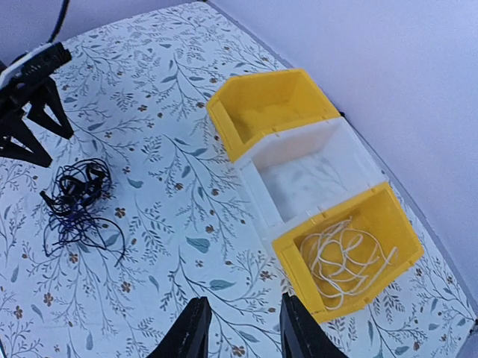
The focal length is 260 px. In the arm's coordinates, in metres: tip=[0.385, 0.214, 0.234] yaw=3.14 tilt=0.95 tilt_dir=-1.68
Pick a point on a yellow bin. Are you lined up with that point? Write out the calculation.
Yellow bin: pixel (255, 106)
Spot straight below the gripper: (216, 306)
Offset right in the picture ≈ 0.060 m
Offset up in the picture ≈ 0.327 m
Picture right, in the arm's axes = (cos(yaw), sin(yaw)) = (cos(3.14), sin(3.14)) = (-1.000, 0.002)
Picture up, in the arm's axes = (-sin(yaw), cos(yaw)) = (-0.002, -1.000)
Move = offset right × picture right + offset up × picture up = 0.060 × (-1.000, 0.002) + 0.327 × (-0.002, -1.000) = (-0.061, -0.327) m
New position = tip + move = (0.385, 0.214) + (-0.061, -0.327) = (0.324, -0.113) m
Length of the move = √((-0.061)² + (-0.327)²) = 0.333 m
Lined up (within 0.02 m)? 0.333 ≥ 0.02, so no
